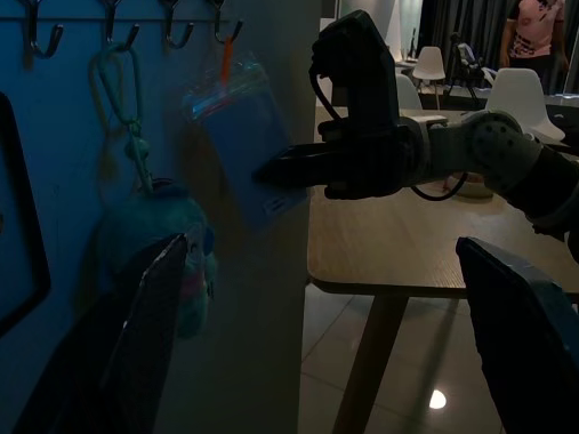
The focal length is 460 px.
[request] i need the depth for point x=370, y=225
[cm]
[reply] Somewhere near 69.2 centimetres.
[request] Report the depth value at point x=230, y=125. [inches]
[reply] I'd estimate 12.5 inches.
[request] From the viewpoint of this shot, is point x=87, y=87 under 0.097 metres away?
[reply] no
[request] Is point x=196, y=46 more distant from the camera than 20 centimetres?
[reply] yes
